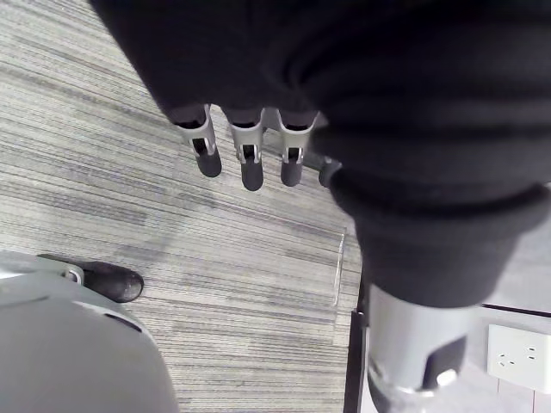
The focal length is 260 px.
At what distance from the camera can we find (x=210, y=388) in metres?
0.55

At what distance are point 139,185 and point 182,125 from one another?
1.455 ft

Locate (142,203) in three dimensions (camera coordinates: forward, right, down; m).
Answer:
(0.502, -0.270, -0.022)

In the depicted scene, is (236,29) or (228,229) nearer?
(236,29)

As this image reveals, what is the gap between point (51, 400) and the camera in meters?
0.14

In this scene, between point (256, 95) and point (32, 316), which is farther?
point (32, 316)

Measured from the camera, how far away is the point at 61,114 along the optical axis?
18.16 inches

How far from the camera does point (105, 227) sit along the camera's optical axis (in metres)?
0.48

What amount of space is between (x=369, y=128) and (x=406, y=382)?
0.09 m

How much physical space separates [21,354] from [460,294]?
238mm

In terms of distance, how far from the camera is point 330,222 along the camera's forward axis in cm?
67.3

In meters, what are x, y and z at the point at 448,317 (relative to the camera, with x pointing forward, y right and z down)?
(0.072, 0.046, 0.028)

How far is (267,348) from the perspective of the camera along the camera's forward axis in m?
0.60

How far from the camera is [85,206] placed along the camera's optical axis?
1.532 ft

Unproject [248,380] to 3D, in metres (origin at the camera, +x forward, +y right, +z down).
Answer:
(0.578, -0.076, 0.368)

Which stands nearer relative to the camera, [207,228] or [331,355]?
[207,228]

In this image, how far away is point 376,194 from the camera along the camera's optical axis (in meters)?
0.07

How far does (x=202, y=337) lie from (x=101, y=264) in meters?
0.24

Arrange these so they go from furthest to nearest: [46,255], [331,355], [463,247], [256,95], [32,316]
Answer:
[331,355]
[46,255]
[32,316]
[256,95]
[463,247]

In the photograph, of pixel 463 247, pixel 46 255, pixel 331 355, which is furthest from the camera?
pixel 331 355

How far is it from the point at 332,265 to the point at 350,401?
1.186 ft

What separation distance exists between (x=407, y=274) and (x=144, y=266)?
52.7 centimetres

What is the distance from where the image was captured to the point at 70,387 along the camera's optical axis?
0.16 m
